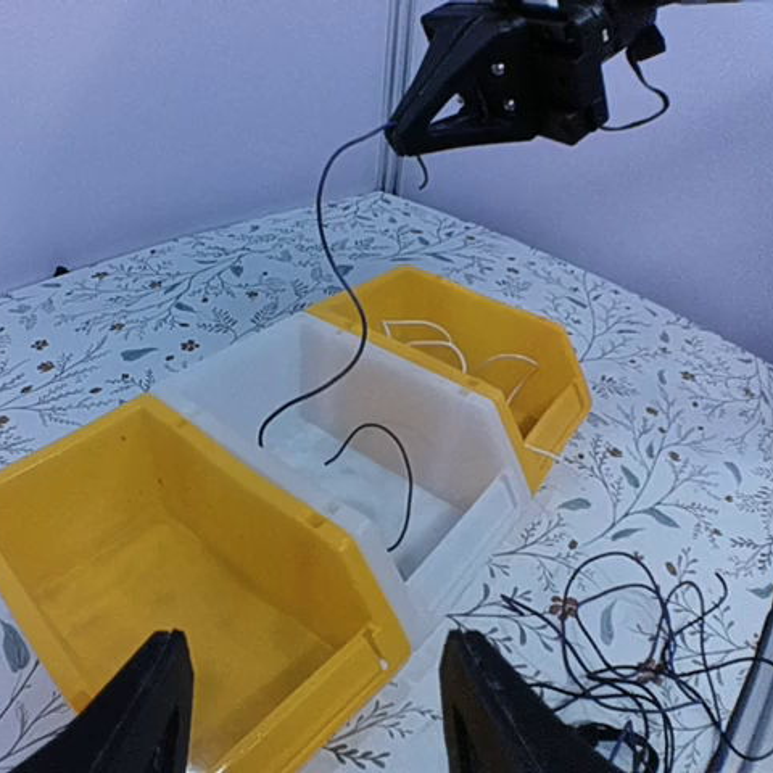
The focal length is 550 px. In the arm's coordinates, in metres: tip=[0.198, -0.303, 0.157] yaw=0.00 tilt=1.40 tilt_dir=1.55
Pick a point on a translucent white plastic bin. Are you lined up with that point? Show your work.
Translucent white plastic bin: at (451, 483)
Going straight down, the gripper lands: below the picture
Error right in the picture: about 0.089 m
Error up in the picture: about 0.175 m
Picture right, in the arm's axes = (cos(yaw), sin(yaw)) = (cos(0.00), sin(0.00)) = (1.000, 0.000)
Picture up, in the arm's axes = (-sin(yaw), cos(yaw)) = (0.000, 1.000)
Move = error right * picture right + error up * picture up = 0.089 * (1.000, 0.000) + 0.175 * (0.000, 1.000) = (0.089, 0.175) m
Goal = tip + move = (0.198, -0.303) + (0.089, 0.175) = (0.287, -0.128) m
Length of the move = sqrt(0.089^2 + 0.175^2) = 0.196 m
Lined up (within 0.02 m)? 0.196 >= 0.02, so no
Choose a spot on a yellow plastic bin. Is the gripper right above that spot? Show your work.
Yellow plastic bin: at (132, 530)
Going straight down, the gripper lands: below the picture
Error right in the picture: about -0.095 m
Error up in the picture: about 0.143 m
Picture right, in the arm's axes = (cos(yaw), sin(yaw)) = (cos(0.00), sin(0.00)) = (1.000, 0.000)
Picture up, in the arm's axes = (-sin(yaw), cos(yaw)) = (0.000, 1.000)
Move = error right * picture right + error up * picture up = -0.095 * (1.000, 0.000) + 0.143 * (0.000, 1.000) = (-0.095, 0.143) m
Goal = tip + move = (0.198, -0.303) + (-0.095, 0.143) = (0.103, -0.160) m
Length of the move = sqrt((-0.095)^2 + 0.143^2) = 0.172 m
Lined up (within 0.02 m)? 0.172 >= 0.02, so no
